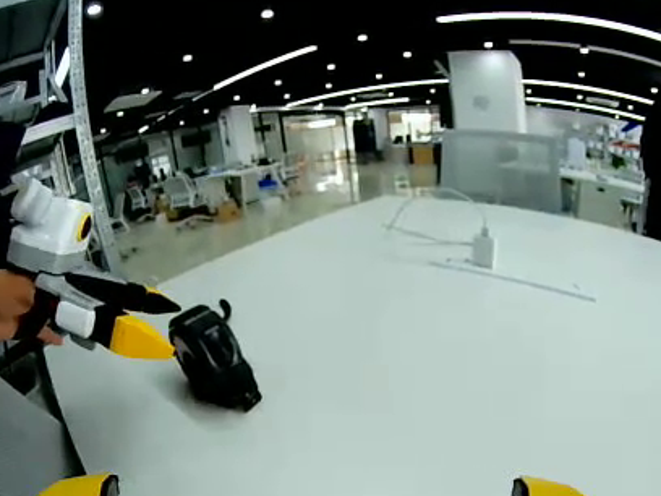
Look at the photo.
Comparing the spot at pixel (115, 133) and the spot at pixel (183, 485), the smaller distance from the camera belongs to the spot at pixel (183, 485).
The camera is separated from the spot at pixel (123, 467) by 21.5 cm.
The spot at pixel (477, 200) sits 116.9 cm from the camera.
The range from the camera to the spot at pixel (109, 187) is 466.9 cm.
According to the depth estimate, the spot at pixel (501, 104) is 344.9 cm from the camera.
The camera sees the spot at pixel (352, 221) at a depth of 89.7 cm.
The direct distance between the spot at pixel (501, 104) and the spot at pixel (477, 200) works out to 312.9 cm.
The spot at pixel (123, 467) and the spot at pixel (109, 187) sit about 570.7 cm from each other.
